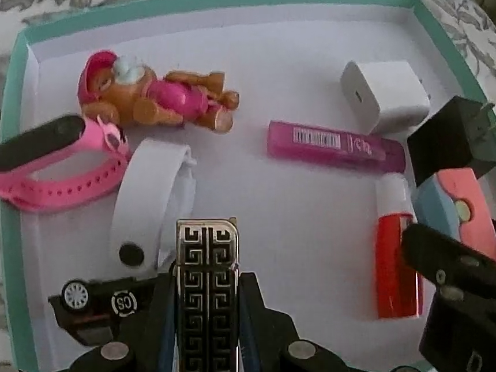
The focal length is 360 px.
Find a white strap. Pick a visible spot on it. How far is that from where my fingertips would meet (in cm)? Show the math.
Where the fingertips would meet: at (201, 285), depth ≈ 13.1 cm
White strap: at (157, 186), depth ≈ 12.9 cm
Forward = object depth - fingertip depth = 12.9 - 13.1 = -0.2 cm
Right of the fingertips ≈ -1.6 cm
Down from the fingertips ≈ -3.7 cm
Total distance = √(forward² + right² + down²) = √((-0.2)² + (-1.6)² + (-3.7)²) = 4.0 cm
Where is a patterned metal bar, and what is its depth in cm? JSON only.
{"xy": [208, 243], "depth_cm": 11.3}
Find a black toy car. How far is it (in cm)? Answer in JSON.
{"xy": [89, 311], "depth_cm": 12.3}
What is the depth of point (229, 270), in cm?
11.0
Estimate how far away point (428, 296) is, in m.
0.156
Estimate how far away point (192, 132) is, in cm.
18.7
